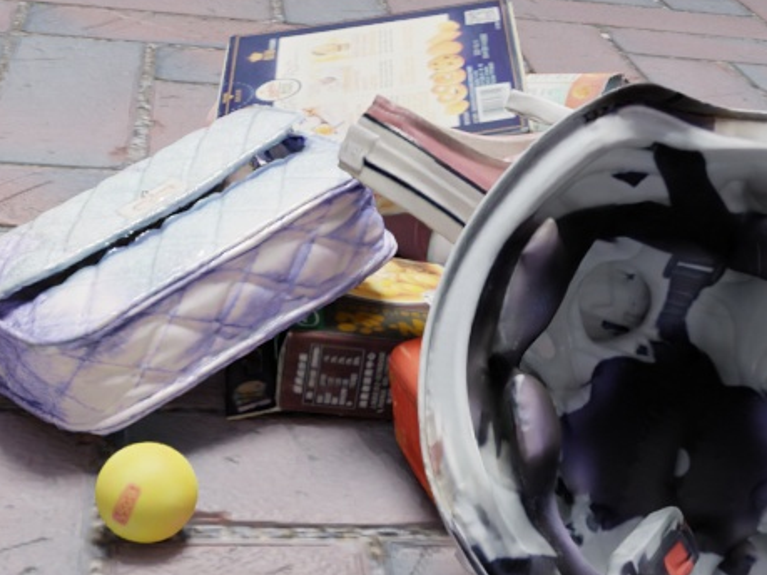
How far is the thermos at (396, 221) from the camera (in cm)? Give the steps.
Edge pixels: (212, 110), (430, 256)
Real size across the line of sight ≈ 16.6 cm
Size in the image = √((430 - 212)² + (256 - 110)²) = 262 px
Focal length ≈ 1530 px
Distance = focal length × real size / size in the image = 1530 × 16.6 / 262 = 96.9 cm
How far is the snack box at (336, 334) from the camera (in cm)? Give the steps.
Edge pixels: (225, 414), (441, 272)
Real size across the line of sight ≈ 13.1 cm
Size in the image = √((441 - 225)² + (414 - 272)²) = 258 px
Distance = focal length × real size / size in the image = 1530 × 13.1 / 258 = 77.7 cm
